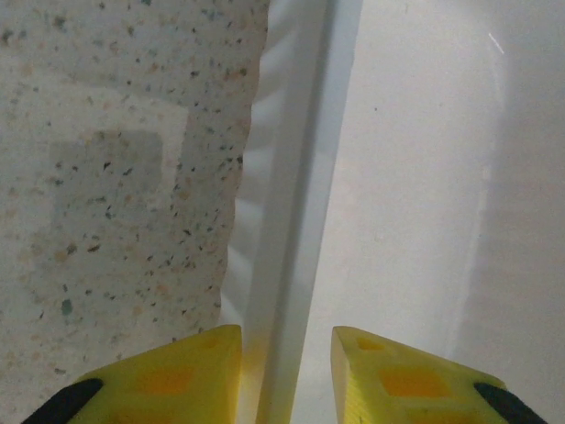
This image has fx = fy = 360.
Query: depth of pixel <380, 295>
Tell me briefly.
Result: 0.169 metres.
Query: Work out which of pixel <342, 410> and pixel <549, 156> is closer to the camera. Tell me briefly.
Result: Pixel <342, 410>, I think.
Query: What's the z-distance of pixel <197, 29> from the camera? Tell me briefly.
Result: About 0.122 metres from the camera.
